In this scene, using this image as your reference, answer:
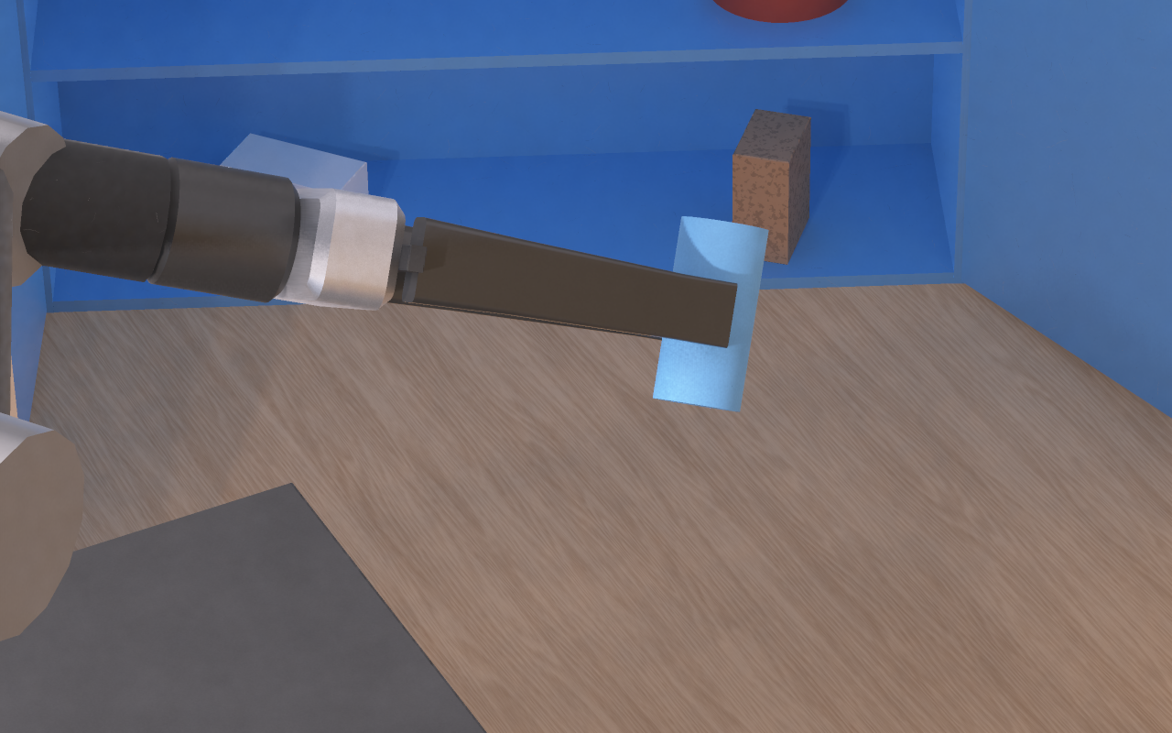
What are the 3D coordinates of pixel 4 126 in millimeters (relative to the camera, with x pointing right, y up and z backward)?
(-189, 78, -1519)

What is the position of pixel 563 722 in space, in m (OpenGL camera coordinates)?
(-0.014, -0.224, -2.945)

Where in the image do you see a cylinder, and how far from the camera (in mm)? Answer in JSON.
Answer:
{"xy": [704, 363], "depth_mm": 1612}

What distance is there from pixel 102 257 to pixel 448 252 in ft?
0.38

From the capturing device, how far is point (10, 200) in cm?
150.1

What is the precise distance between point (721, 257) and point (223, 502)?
61.19 inches

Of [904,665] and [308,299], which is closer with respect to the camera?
[308,299]

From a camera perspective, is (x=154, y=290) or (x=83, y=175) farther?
(x=154, y=290)

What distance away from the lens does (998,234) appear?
327.1 cm

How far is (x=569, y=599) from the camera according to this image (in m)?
3.04

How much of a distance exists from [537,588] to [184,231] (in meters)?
1.52

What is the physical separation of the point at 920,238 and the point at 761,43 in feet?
0.75

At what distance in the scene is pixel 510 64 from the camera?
10.533 feet

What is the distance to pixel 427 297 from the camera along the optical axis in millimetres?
1550

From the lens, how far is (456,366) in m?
3.26

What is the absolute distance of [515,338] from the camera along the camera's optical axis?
10.773 ft

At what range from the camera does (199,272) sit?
5.099ft

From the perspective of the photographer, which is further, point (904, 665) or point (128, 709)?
point (904, 665)
